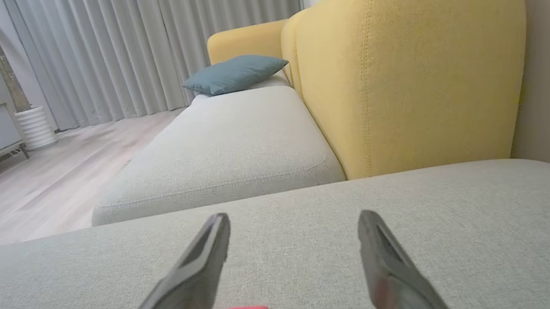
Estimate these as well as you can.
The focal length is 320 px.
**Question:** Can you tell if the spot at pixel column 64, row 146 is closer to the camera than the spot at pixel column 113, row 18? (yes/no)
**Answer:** Yes.

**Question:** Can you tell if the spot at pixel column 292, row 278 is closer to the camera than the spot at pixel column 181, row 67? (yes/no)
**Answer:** Yes.

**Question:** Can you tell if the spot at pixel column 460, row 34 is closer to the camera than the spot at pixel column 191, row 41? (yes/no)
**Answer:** Yes.

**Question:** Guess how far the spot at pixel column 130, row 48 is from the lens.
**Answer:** 3.65 metres.

